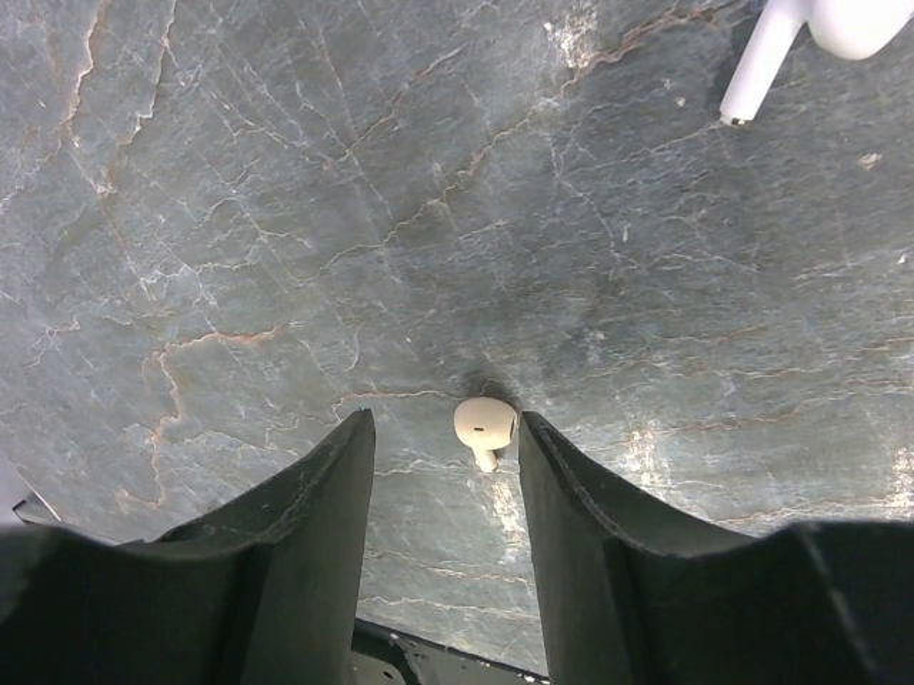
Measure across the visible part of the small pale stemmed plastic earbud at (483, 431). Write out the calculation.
Physical size ≈ 1.7 cm
Edge pixels: (454, 415), (507, 444)
Size in the image = √((507 − 454)² + (444 − 415)²) = 60 px
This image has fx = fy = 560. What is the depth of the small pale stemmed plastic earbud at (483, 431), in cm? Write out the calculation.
Distance = focal length × physical size / size in the image = 560 × 1.7 / 60 = 15.9 cm
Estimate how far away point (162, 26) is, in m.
0.144
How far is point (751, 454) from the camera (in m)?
0.140
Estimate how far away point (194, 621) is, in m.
0.051
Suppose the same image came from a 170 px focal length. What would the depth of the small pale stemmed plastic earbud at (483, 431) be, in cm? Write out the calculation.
Distance = focal length × physical size / size in the image = 170 × 1.7 / 60 = 4.8 cm
